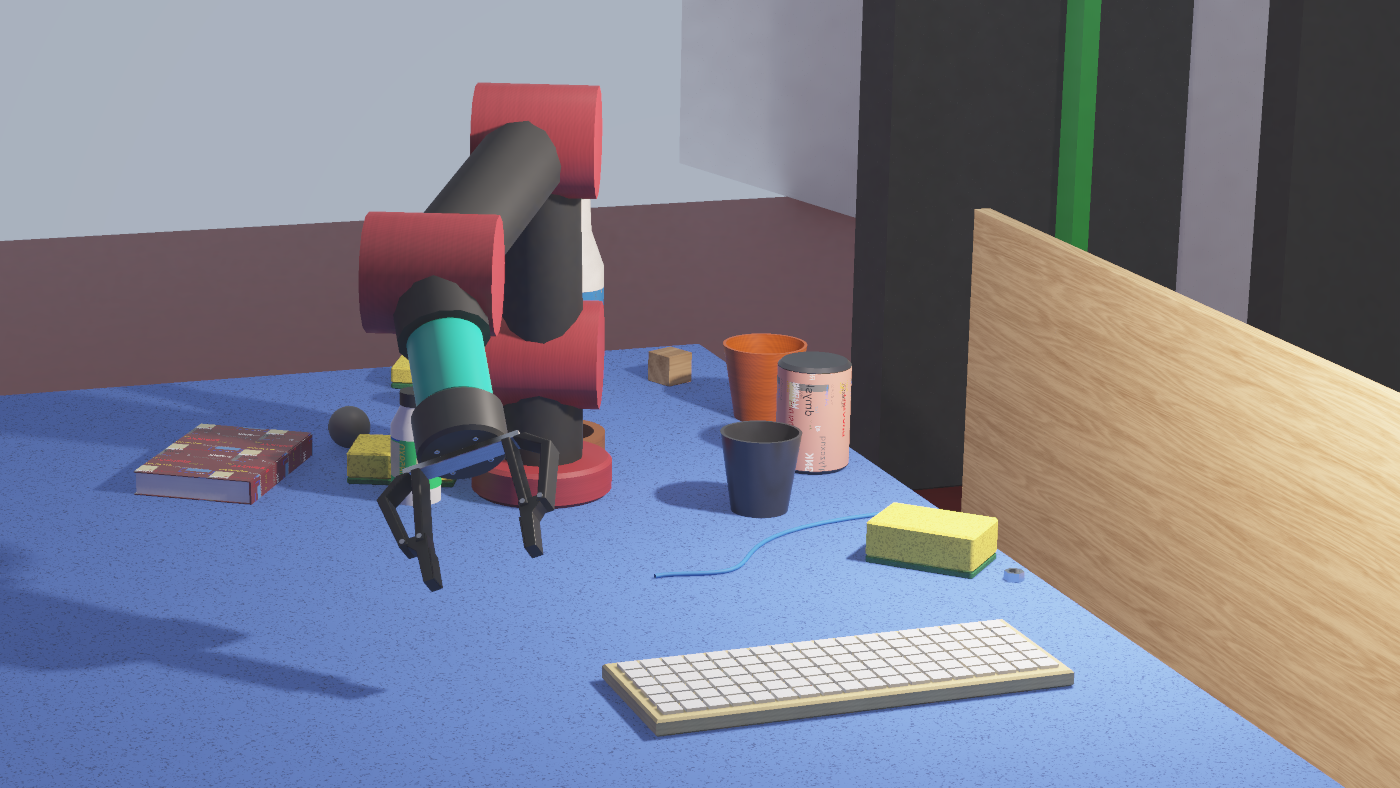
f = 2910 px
[request] Can you measure the point at (851, 538) to the block at (669, 366)?
[reply] 0.55 metres
[request] What's the depth to the nut at (1014, 575)?
[reply] 2.60 metres
[request] Along the viewing direction, how far away is the ball at (348, 425)?
[reply] 2.94 metres
[request] How far back from the lens is the keyboard at (833, 676)?
[reply] 2.32 metres
[request] So which is further, the point at (1337, 343) or the point at (485, 453)?
[reply] the point at (1337, 343)
[request] Give the depth of the block at (669, 366) relative to the camera.
[reply] 3.21 metres
[request] Give the depth of the point at (1009, 266) relative to the camera.
[reply] 3.42 metres
